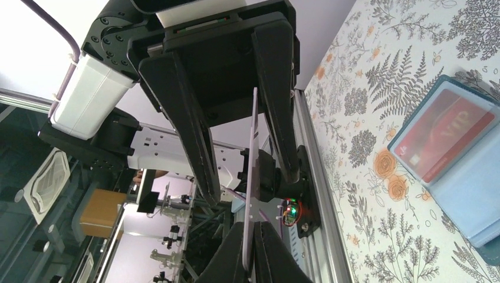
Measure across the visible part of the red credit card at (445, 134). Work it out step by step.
True size ≈ 5.4 cm
Opposite edges: (423, 113), (462, 151)
Apparent size = sqrt((462 - 423)^2 + (151 - 113)^2) = 54 px
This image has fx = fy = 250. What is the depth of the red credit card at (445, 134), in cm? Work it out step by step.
Depth = focal length * true size / apparent size = 250 * 5.4 / 54 = 25.0 cm
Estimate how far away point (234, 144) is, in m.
0.90
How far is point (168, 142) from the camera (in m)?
0.44
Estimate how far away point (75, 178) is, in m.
4.48
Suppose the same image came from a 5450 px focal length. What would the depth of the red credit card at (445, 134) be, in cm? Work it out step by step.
Depth = focal length * true size / apparent size = 5450 * 5.4 / 54 = 545.0 cm
